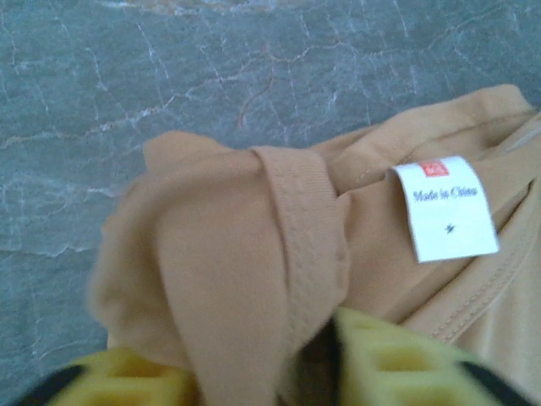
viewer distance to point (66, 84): 126 mm
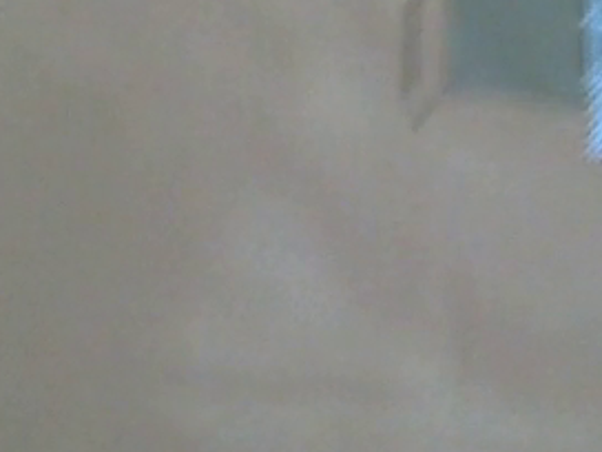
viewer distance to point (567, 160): 240 mm
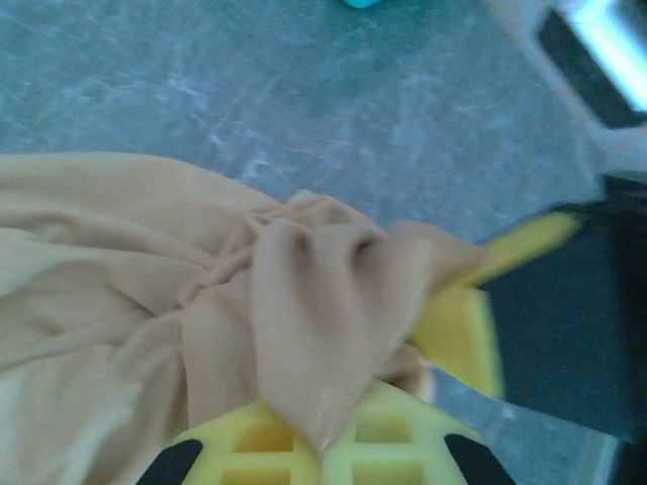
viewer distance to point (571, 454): 307 mm
